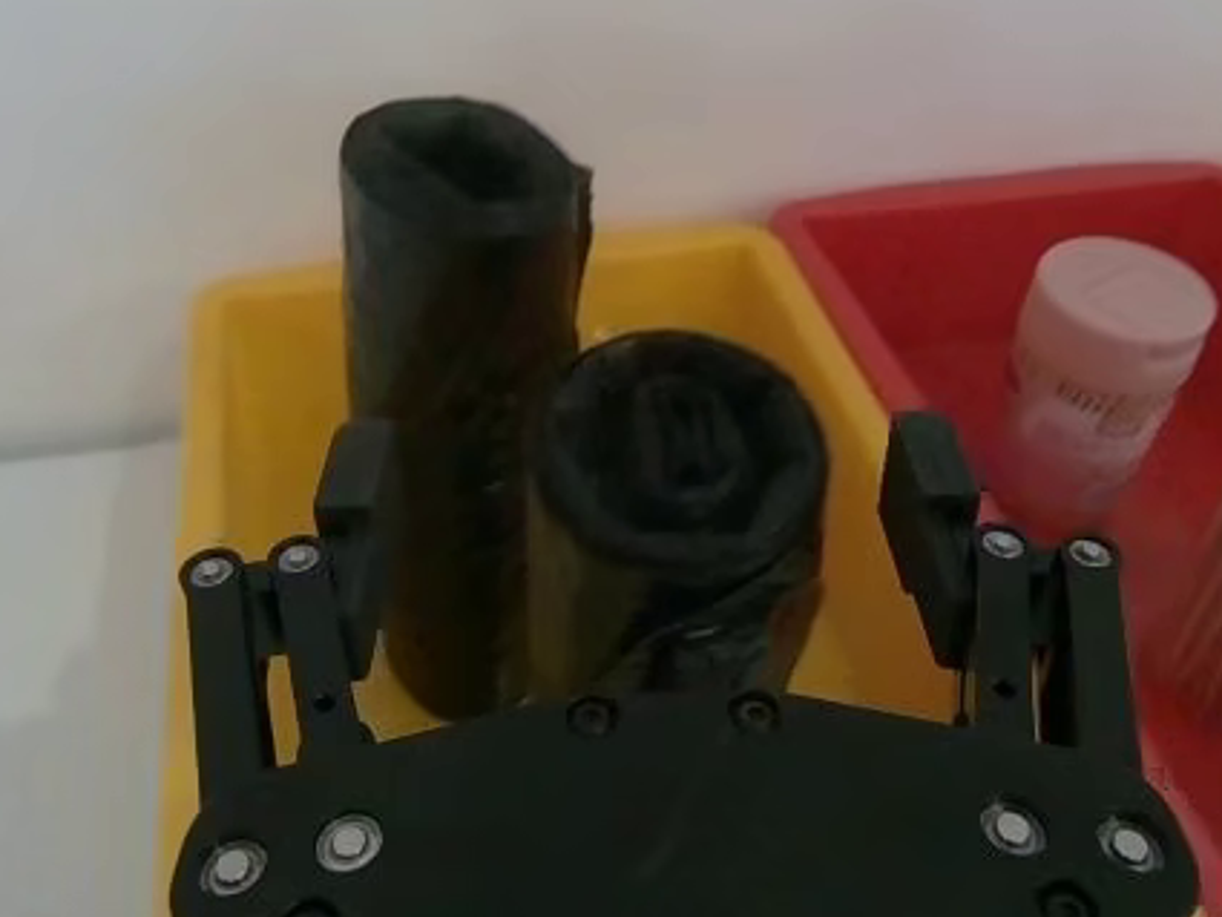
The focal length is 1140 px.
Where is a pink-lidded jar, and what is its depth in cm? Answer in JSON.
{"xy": [1114, 323], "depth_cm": 33.4}
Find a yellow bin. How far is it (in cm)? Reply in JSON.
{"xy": [263, 409], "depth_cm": 36.5}
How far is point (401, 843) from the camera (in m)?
0.10
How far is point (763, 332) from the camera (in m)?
0.38
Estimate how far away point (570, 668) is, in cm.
17.2
